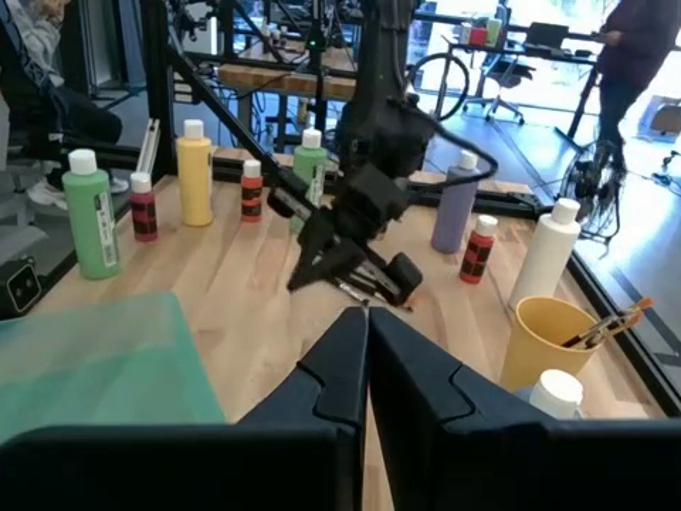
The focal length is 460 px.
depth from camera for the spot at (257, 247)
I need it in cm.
around 69.7 cm

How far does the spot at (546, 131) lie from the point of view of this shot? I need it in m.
around 4.494 m

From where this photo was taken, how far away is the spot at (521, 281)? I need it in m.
around 0.619 m

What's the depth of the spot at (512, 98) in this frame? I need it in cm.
around 456.5 cm

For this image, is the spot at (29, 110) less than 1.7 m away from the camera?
yes

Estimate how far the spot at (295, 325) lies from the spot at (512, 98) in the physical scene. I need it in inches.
around 183.8 in

